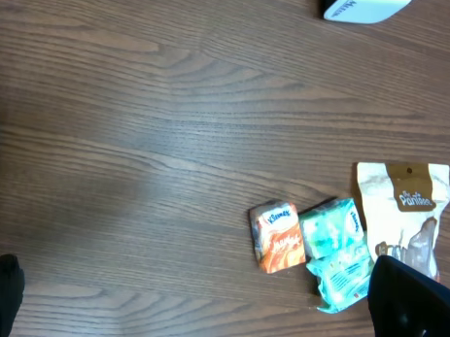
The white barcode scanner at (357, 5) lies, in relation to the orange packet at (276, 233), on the right side of it in the image.
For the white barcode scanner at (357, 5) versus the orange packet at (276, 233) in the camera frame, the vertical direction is up.
